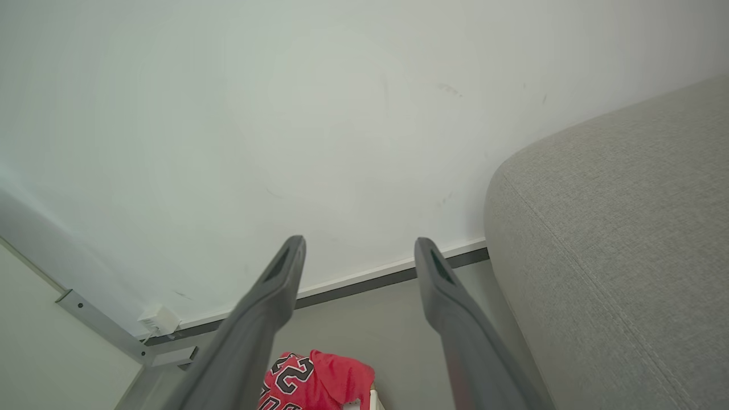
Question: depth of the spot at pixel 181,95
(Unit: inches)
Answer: 20.7 in

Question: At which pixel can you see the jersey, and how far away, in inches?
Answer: 319,376, 18.3 in

